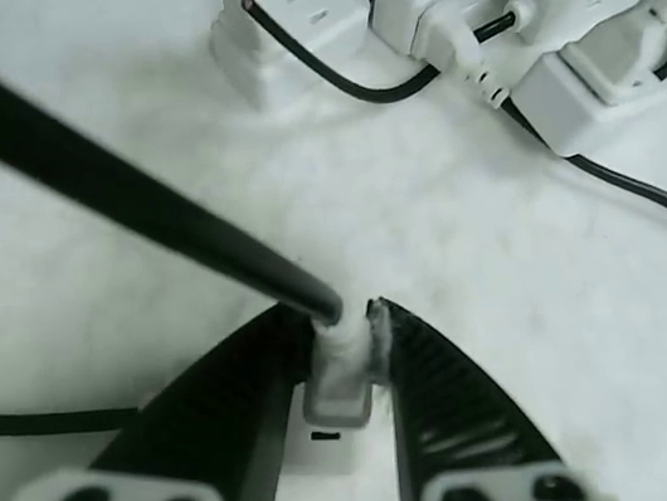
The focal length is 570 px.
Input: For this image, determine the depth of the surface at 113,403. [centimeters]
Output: 16.0 centimeters
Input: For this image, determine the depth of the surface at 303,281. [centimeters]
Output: 9.1 centimeters
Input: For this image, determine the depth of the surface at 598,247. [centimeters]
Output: 18.6 centimeters
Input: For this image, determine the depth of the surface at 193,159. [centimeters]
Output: 19.3 centimeters
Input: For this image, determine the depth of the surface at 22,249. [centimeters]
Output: 17.8 centimeters
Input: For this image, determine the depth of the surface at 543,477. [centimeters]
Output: 7.9 centimeters
